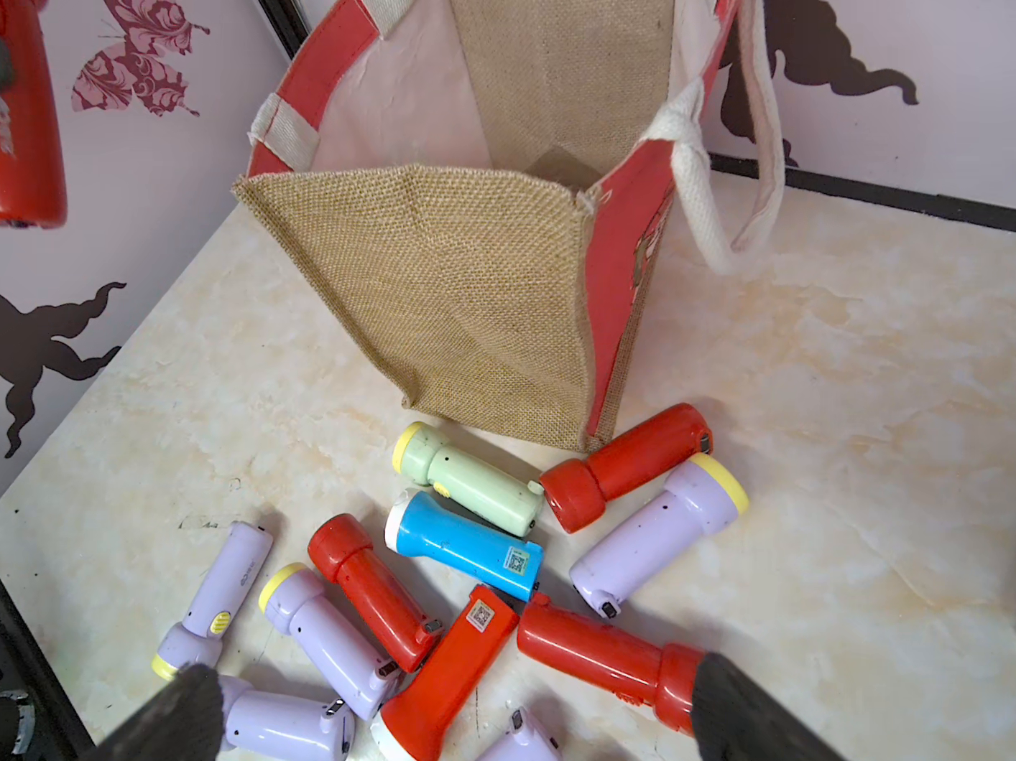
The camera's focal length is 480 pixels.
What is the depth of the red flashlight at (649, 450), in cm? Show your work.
True size ~ 12.1 cm
Edge pixels: (551, 507), (703, 420)
Apparent size = sqrt((703 - 551)**2 + (507 - 420)**2) = 175 px
Distance = focal length * true size / apparent size = 480 * 12.1 / 175 = 33.2 cm
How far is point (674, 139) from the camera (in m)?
0.188
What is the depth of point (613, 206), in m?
0.204
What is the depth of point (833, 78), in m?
0.392
